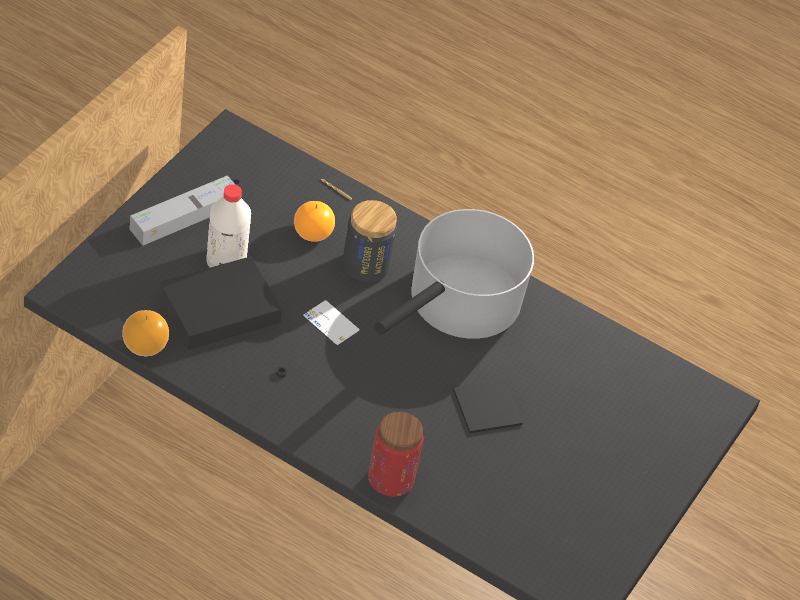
> For this image, determine the depth of the jar near (396, 454). Measure in centimetres.
approximately 337 cm
> How much distance separates the camera from the card near (331, 322) in centimetres?
approximately 368 cm
> Please tell me the depth of the point at (778, 549) as seen from the camera. Measure in centimetres.
approximately 434 cm
> What's the distance to the bottle near (228, 228) from the camera position in centimetres?
approximately 364 cm
> Compute the depth of the point at (230, 309) in camera coordinates. Measure in centimetres.
approximately 363 cm
